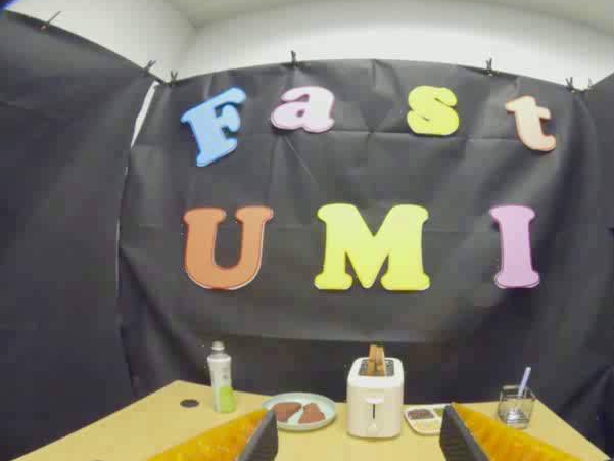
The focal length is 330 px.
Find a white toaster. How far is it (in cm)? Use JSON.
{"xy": [374, 396], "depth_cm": 66.2}
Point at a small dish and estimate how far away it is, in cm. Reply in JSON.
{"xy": [423, 418], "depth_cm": 73.5}
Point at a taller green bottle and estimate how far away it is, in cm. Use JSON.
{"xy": [220, 378], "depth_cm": 74.1}
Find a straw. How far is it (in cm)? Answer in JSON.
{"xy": [525, 378], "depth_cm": 73.0}
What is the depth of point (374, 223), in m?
1.004
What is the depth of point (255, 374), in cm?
95.1
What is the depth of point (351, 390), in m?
0.680
